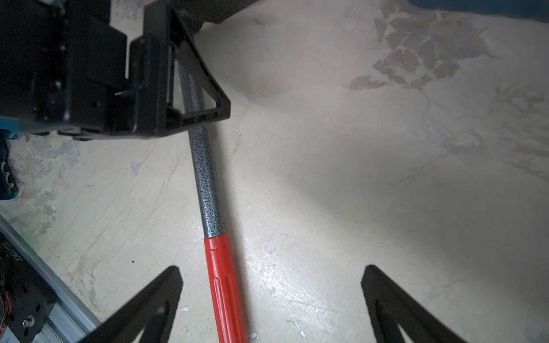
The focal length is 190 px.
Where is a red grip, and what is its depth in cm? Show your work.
Position in the image: (222, 269)
Edge pixels: (211, 292), (238, 287)
Span in the image = √((238 - 211)² + (292 - 287)²) = 27 px
Physical span ≈ 2.7 cm
Distance = focal length × physical span / span in the image = 190 × 2.7 / 27 = 19.0 cm
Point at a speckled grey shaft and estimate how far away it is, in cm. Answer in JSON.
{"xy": [193, 95], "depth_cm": 20.8}
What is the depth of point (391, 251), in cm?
17.7
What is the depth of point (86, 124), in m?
0.094
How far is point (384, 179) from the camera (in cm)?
18.3
